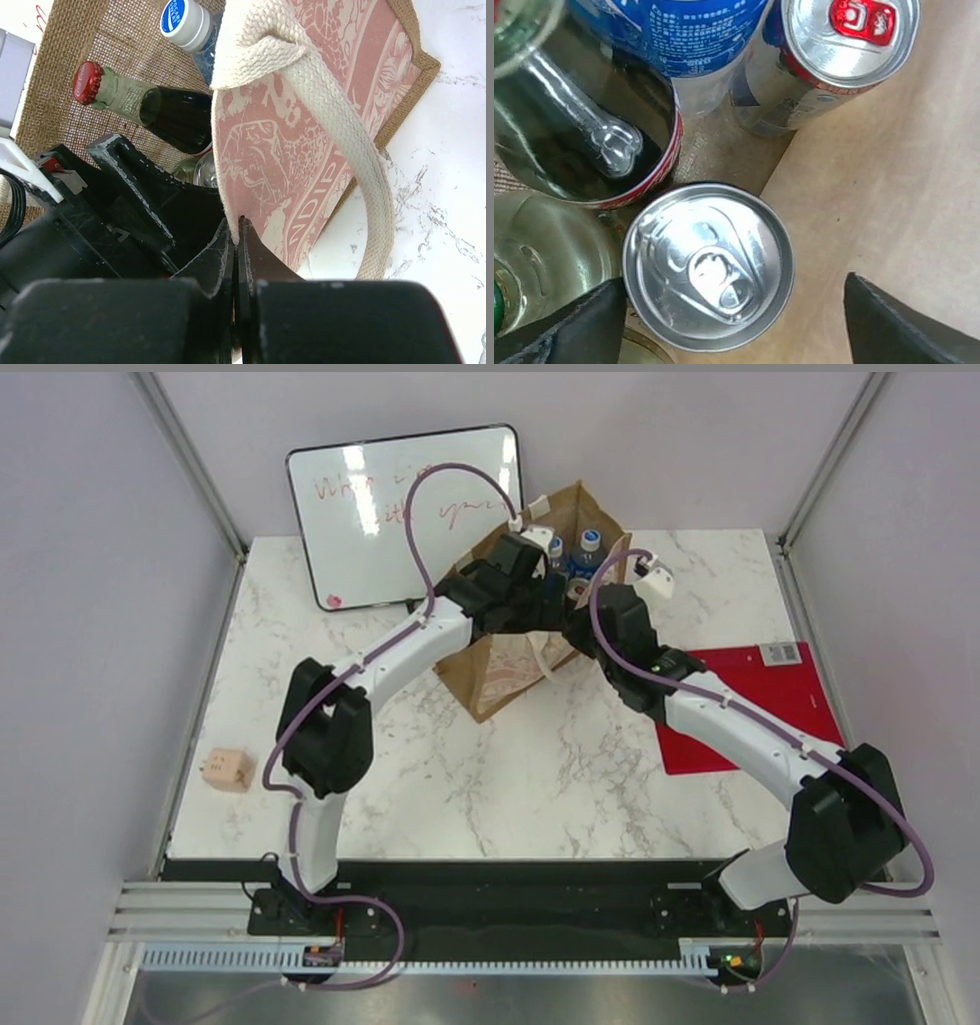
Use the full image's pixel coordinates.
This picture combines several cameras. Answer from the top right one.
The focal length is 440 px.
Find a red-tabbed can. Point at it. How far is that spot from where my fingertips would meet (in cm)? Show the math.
Where the fingertips would meet: at (733, 289), depth ≈ 14.9 cm
Red-tabbed can: at (843, 26), depth ≈ 15.3 cm
Ahead = object depth - fingertip depth = 15.3 - 14.9 = 0.4 cm
Right of the fingertips ≈ 3.8 cm
Down from the fingertips ≈ -9.2 cm
Total distance = √(ahead² + right² + down²) = √(0.4² + 3.8² + (-9.2)²) = 10.0 cm
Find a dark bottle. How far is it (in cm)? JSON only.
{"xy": [589, 121], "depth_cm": 8.7}
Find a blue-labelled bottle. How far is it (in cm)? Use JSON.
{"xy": [676, 10], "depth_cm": 12.2}
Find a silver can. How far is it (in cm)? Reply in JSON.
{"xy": [709, 264], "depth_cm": 13.4}
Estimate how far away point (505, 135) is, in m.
0.083
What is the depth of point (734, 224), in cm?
13.7
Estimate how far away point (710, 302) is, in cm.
13.6
